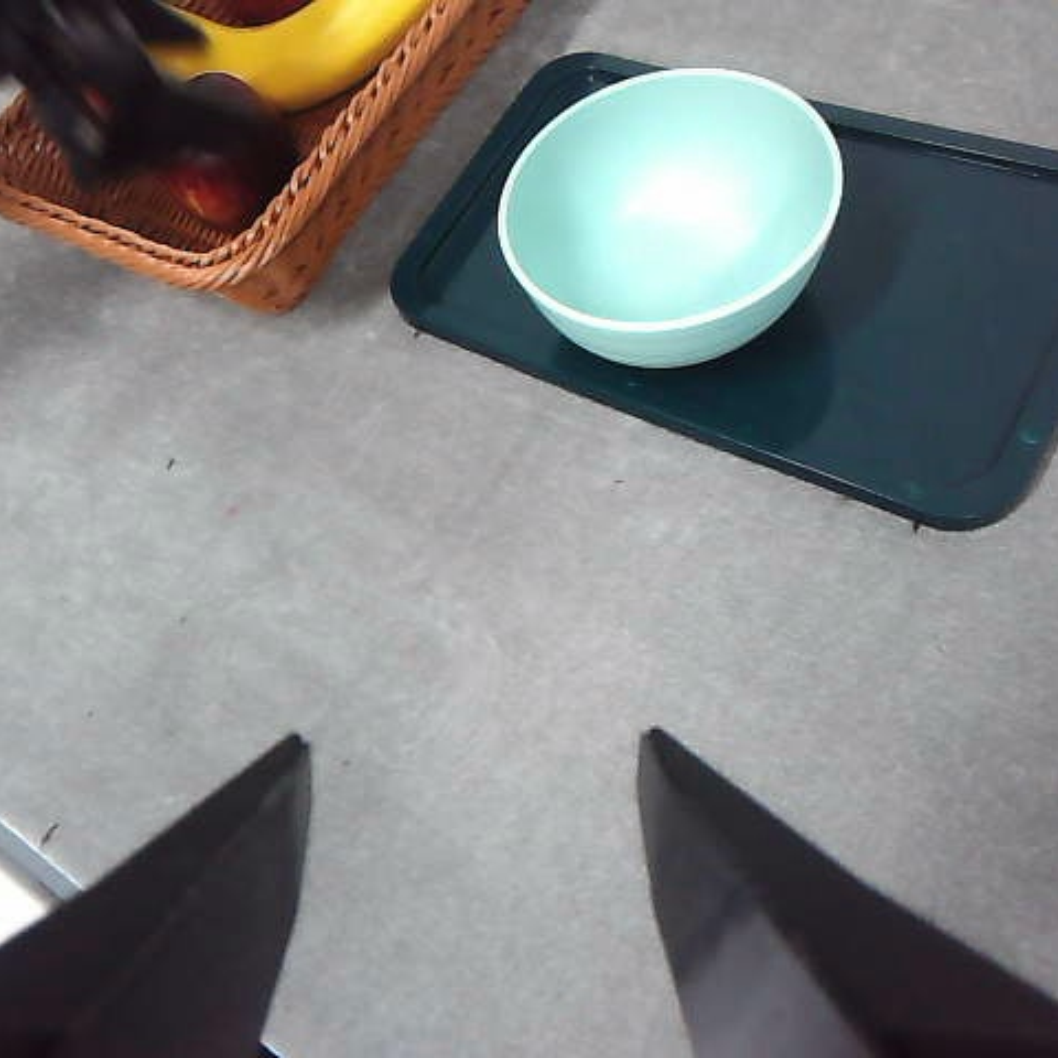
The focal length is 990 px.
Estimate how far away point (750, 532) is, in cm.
35.4
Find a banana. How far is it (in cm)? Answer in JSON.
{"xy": [322, 49], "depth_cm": 47.0}
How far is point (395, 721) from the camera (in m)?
0.36
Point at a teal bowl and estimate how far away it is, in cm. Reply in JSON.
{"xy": [668, 210], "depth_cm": 40.6}
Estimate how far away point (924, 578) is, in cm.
33.0
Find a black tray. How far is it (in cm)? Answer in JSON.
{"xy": [915, 384], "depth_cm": 35.8}
